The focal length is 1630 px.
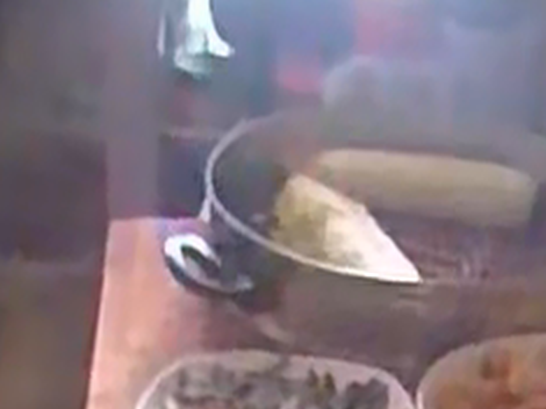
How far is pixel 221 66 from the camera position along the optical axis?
4.541 ft

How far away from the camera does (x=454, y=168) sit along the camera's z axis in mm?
1306

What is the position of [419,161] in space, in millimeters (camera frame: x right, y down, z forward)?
(114, -34, 1271)

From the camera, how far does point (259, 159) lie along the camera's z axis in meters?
1.349

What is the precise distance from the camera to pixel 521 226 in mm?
1333

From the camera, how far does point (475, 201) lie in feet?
4.297

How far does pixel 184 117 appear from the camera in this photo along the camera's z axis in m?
1.447

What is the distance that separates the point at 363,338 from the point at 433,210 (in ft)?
0.857

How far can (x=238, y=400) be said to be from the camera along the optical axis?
1002mm

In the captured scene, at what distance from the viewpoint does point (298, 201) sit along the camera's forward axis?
1.158 metres

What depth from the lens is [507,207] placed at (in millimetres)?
1317

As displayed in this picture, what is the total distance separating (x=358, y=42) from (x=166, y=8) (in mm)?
170

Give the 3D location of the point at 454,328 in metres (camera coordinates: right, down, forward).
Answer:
(0.122, 0.083, 1.094)

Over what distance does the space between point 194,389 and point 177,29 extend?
1.540ft

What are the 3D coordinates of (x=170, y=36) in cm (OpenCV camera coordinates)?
(-8.5, -14.1, 137.2)
